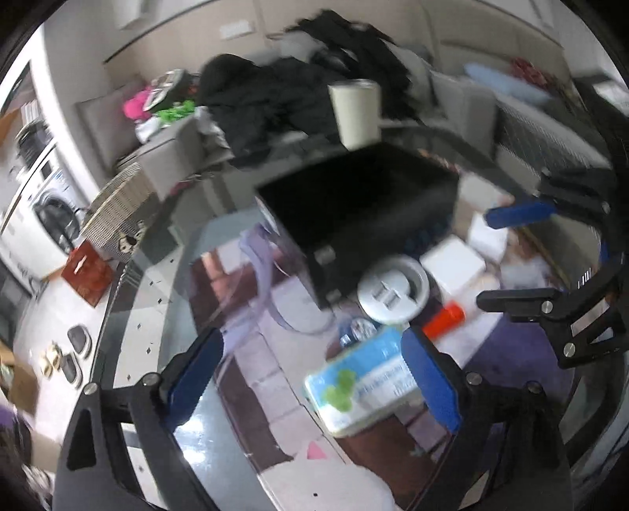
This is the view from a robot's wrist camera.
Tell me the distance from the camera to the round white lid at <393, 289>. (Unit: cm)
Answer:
roughly 18 centimetres
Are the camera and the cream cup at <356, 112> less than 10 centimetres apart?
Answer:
no
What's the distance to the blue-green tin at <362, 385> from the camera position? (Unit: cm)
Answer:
roughly 13 centimetres
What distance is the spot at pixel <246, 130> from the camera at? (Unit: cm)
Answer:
roughly 70 centimetres
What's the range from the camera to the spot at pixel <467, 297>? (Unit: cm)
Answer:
roughly 16 centimetres
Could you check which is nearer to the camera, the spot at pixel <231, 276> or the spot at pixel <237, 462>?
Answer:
the spot at pixel <237, 462>
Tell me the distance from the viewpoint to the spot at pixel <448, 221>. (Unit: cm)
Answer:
roughly 22 centimetres
